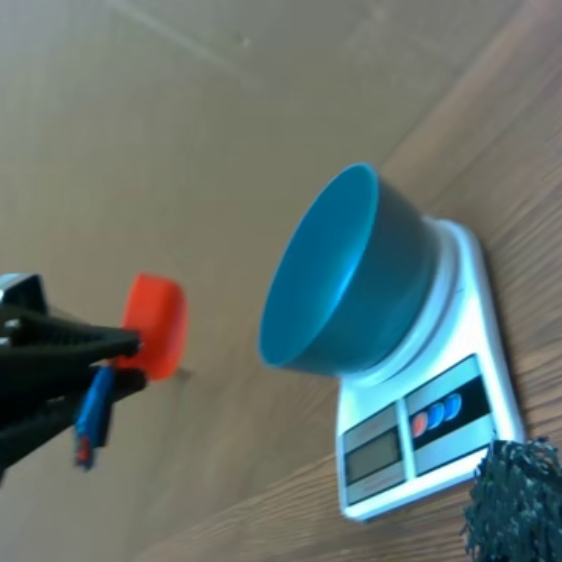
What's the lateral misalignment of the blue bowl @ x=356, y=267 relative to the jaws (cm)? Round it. Right: 7cm.
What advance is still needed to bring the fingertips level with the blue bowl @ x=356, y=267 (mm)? 212mm.
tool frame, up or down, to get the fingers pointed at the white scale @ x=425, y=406 Down.
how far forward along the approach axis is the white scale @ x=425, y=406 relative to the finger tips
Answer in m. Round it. 0.19m.
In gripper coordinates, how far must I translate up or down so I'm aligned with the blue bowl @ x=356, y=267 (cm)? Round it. Down: 5cm.
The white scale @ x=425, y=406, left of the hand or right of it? Right.
